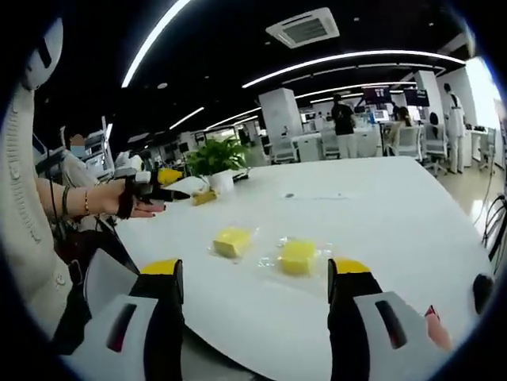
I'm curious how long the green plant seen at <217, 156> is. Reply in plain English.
A ruler laid along the green plant seen at <217, 156> would read about 35.4 centimetres.
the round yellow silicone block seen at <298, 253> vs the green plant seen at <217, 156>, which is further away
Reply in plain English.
Measured from the camera, the farther of the round yellow silicone block seen at <298, 253> and the green plant seen at <217, 156> is the green plant.
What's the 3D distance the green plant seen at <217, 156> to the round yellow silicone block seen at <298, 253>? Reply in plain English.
The distance of the green plant seen at <217, 156> from the round yellow silicone block seen at <298, 253> is about 72.3 centimetres.
